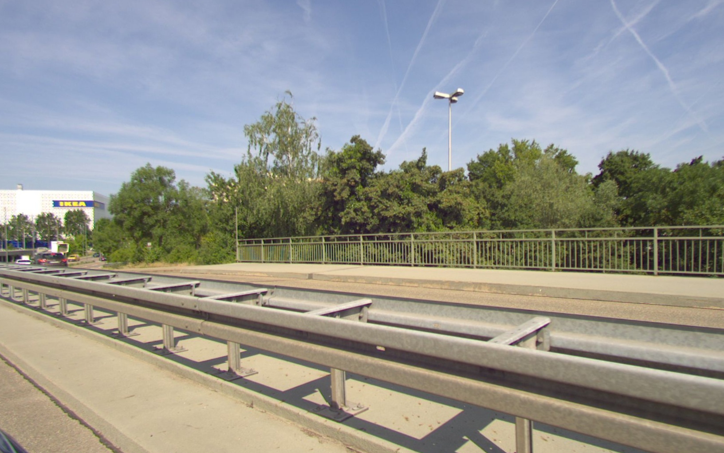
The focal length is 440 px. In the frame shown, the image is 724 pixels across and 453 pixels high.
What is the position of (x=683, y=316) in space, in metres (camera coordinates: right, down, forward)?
(5.17, 1.40, 7.05)

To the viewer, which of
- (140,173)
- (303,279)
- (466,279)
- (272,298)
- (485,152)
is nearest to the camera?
(272,298)

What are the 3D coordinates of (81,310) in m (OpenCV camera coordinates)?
(-5.15, 1.50, 8.14)

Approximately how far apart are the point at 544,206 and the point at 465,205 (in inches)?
816

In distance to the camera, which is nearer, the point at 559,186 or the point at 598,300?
the point at 598,300

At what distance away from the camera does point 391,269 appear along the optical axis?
15661 millimetres

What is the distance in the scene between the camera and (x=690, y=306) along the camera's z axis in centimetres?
794

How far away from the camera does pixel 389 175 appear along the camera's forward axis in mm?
20513

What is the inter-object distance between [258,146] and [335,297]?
45.7 feet

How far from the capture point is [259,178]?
22722 mm

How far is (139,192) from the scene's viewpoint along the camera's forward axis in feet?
104

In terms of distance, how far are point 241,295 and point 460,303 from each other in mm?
5545

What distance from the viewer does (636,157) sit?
52.7 m

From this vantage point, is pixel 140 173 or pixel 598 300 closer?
pixel 598 300

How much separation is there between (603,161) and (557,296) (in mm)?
51882

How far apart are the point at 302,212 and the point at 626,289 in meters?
17.0

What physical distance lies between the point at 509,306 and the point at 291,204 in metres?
14.1

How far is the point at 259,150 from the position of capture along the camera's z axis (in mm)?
21071

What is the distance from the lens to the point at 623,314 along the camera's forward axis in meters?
7.35

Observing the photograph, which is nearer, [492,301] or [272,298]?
[492,301]

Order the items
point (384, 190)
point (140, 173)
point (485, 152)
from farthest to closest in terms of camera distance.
point (485, 152), point (140, 173), point (384, 190)

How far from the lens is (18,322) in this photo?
747 centimetres

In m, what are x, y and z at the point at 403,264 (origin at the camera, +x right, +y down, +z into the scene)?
(1.54, 1.36, 16.21)
